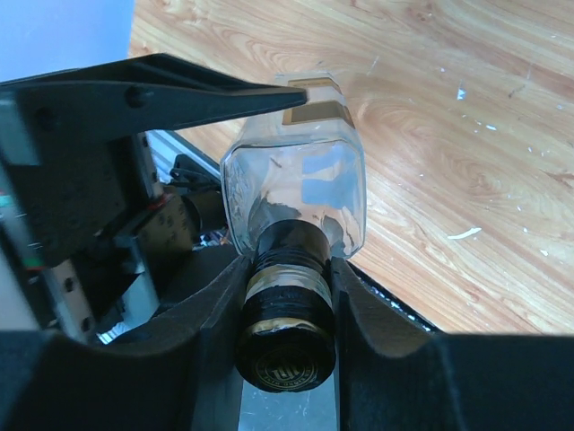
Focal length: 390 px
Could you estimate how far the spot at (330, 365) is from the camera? Approx. 10.5 cm
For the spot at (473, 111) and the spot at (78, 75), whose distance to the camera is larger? The spot at (473, 111)
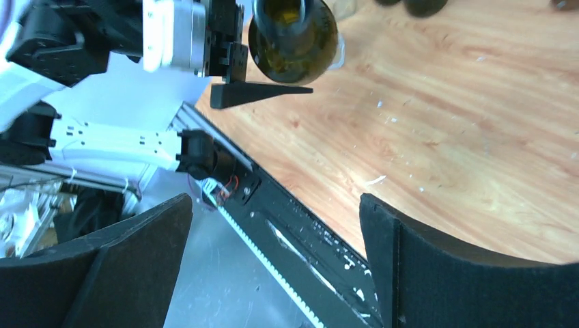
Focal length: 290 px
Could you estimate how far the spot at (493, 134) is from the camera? Approx. 40.7 cm
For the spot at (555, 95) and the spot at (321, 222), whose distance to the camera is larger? The spot at (321, 222)
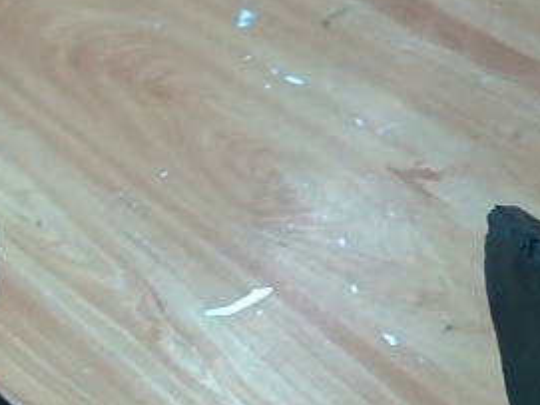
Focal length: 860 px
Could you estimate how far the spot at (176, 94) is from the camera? Approx. 42.4 cm
